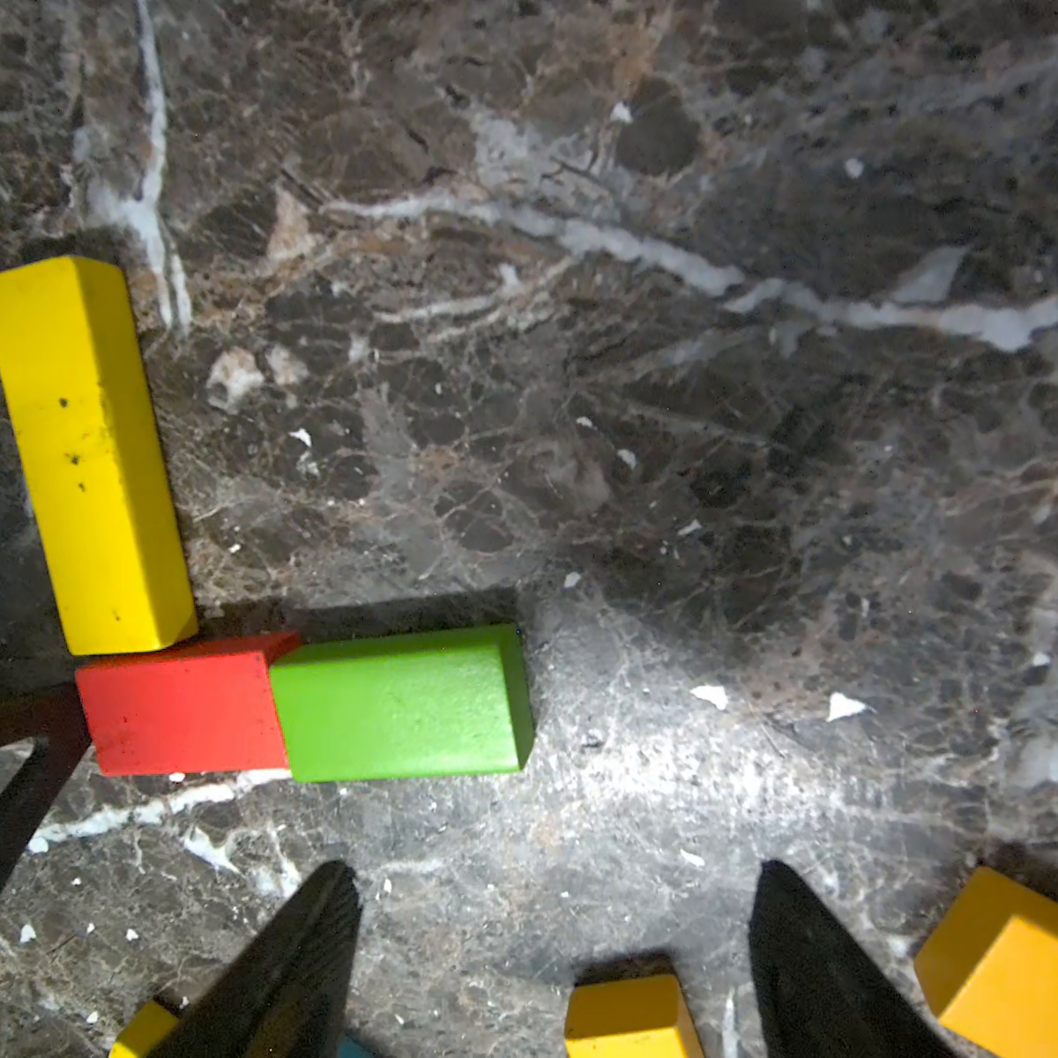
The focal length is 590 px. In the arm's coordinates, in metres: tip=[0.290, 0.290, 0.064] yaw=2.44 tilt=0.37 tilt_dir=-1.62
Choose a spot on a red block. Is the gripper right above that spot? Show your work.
Red block: at (178, 707)
Spot straight below the gripper: (601, 723)
Offset right in the image ≈ -0.108 m
Offset up in the image ≈ -0.001 m
Image right, in the arm's axes = (cos(yaw), sin(yaw)) = (cos(2.44), sin(2.44)) = (-0.764, 0.645)
Image up, in the arm's axes = (-sin(yaw), cos(yaw)) = (-0.645, -0.764)
Move = offset right × image right + offset up × image up = -0.108 × (-0.764, 0.645) + (-0.001) × (-0.645, -0.764) = (0.083, -0.069) m
New position = tip + move = (0.290, 0.290) + (0.083, -0.069) = (0.373, 0.221) m
Length of the move = √(0.083² + (-0.069)²) = 0.108 m
Lined up (within 0.02 m)? 0.108 ≥ 0.02, so no
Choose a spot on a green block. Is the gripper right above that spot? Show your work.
Green block: at (401, 707)
Spot straight below the gripper: (601, 723)
Offset right in the image ≈ -0.045 m
Offset up in the image ≈ 0.005 m
Image right, in the arm's axes = (cos(yaw), sin(yaw)) = (cos(2.44), sin(2.44)) = (-0.764, 0.645)
Image up, in the arm's axes = (-sin(yaw), cos(yaw)) = (-0.645, -0.764)
Move = offset right × image right + offset up × image up = -0.045 × (-0.764, 0.645) + 0.005 × (-0.645, -0.764) = (0.031, -0.033) m
New position = tip + move = (0.290, 0.290) + (0.031, -0.033) = (0.321, 0.257) m
Length of the move = √(0.031² + (-0.033)²) = 0.045 m
Lined up (within 0.02 m)? 0.045 ≥ 0.02, so no
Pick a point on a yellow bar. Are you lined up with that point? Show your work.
Yellow bar: at (60, 317)
Spot straight below the gripper: (601, 723)
Offset right in the image ≈ -0.128 m
Offset up in the image ≈ 0.090 m
Image right, in the arm's axes = (cos(yaw), sin(yaw)) = (cos(2.44), sin(2.44)) = (-0.764, 0.645)
Image up, in the arm's axes = (-sin(yaw), cos(yaw)) = (-0.645, -0.764)
Move = offset right × image right + offset up × image up = -0.128 × (-0.764, 0.645) + 0.090 × (-0.645, -0.764) = (0.040, -0.151) m
New position = tip + move = (0.290, 0.290) + (0.040, -0.151) = (0.330, 0.139) m
Length of the move = √(0.040² + (-0.151)²) = 0.156 m
Lined up (within 0.02 m)? 0.156 ≥ 0.02, so no
